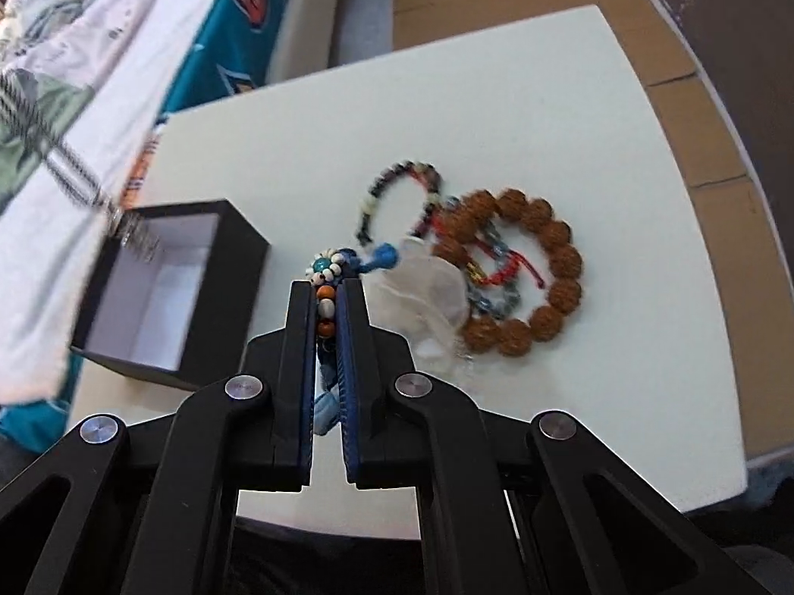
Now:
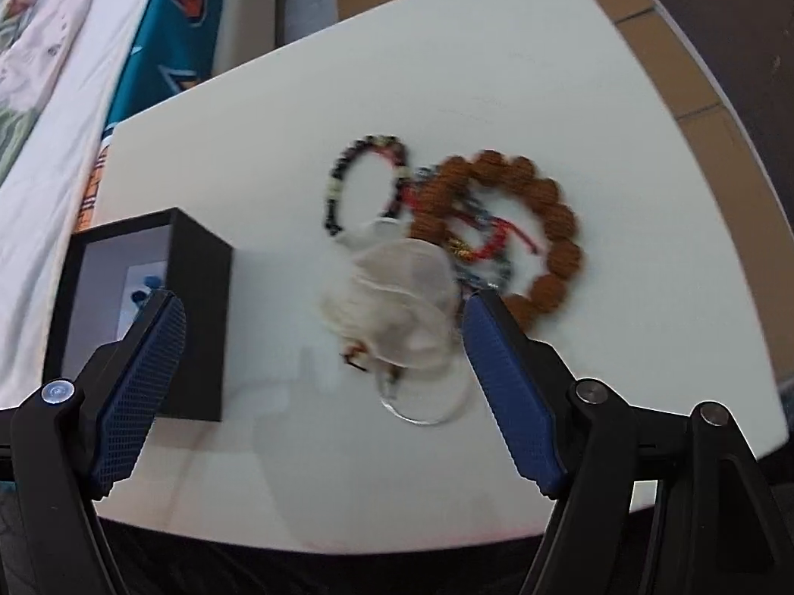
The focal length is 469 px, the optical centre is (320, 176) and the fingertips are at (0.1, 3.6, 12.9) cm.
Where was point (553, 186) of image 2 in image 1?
[566, 229]
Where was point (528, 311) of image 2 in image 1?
[525, 336]
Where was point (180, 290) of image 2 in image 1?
[218, 273]
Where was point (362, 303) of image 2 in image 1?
[381, 308]
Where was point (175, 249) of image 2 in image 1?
[218, 238]
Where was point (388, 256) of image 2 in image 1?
[411, 269]
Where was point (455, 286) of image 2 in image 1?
[466, 304]
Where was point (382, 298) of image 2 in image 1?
[400, 306]
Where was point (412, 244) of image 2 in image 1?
[434, 261]
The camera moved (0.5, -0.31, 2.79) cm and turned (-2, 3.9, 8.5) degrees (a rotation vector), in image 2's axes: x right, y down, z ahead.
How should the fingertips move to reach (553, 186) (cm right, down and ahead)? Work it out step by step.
Match in image 1: (566, 229)
Lens distortion: too large to triangulate
Estimated depth ≈ 21.0 cm
Right of the camera ≈ 11.5 cm
Down from the camera ≈ 0.5 cm
Offset = (right, down, depth) - fingertips = (11.5, 0.5, 21.0) - (0.1, 3.6, 12.9) = (11.4, -3.1, 8.1) cm
Between the fingers? no
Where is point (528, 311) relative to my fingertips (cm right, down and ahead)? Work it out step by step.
Match in image 1: (525, 336)
Lens distortion: too large to triangulate
Estimated depth ≈ 18.9 cm
Right of the camera ≈ 9.3 cm
Down from the camera ≈ 6.1 cm
Offset = (right, down, depth) - fingertips = (9.3, 6.1, 18.9) - (0.1, 3.6, 12.9) = (9.2, 2.5, 6.0) cm
Between the fingers? no
